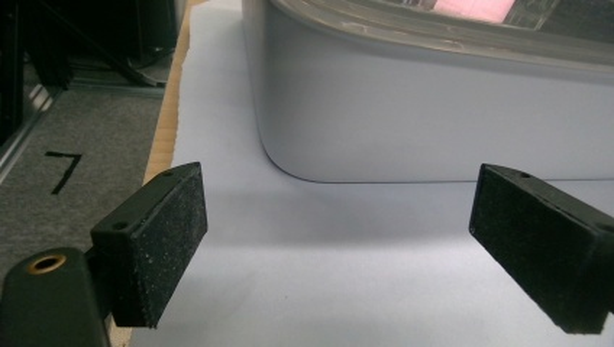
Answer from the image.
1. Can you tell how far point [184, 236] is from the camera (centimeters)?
That's 8.5 centimeters.
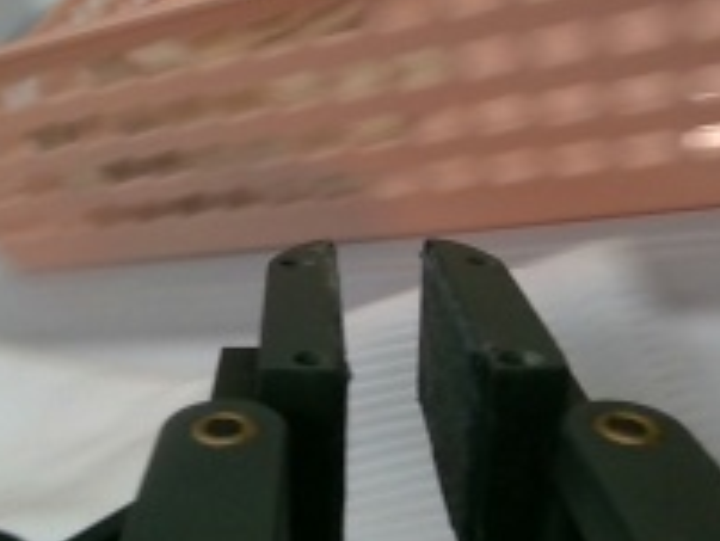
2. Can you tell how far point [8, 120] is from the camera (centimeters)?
That's 20.7 centimeters.
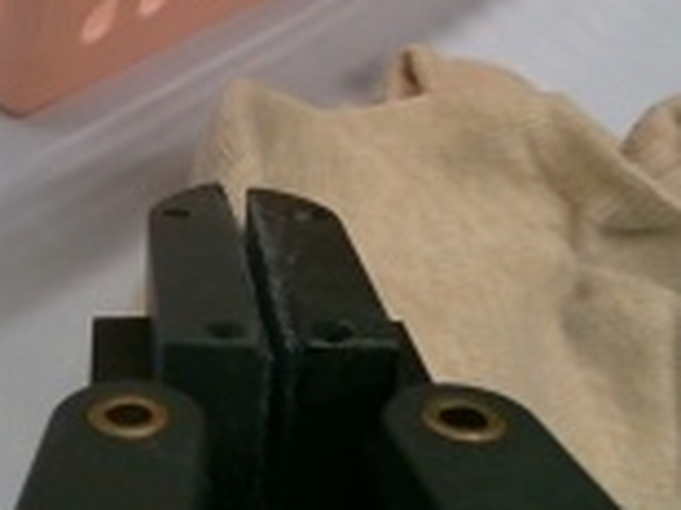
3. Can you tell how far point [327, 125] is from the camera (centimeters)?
That's 17.7 centimeters.
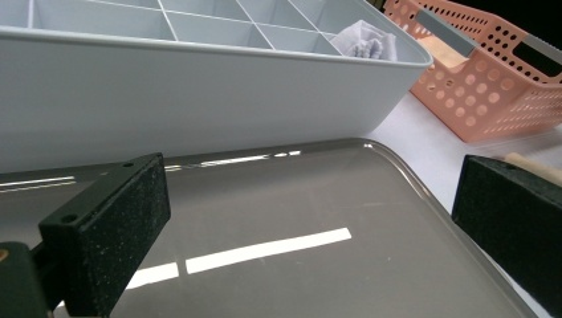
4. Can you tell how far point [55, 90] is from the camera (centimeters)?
That's 10.7 centimeters.
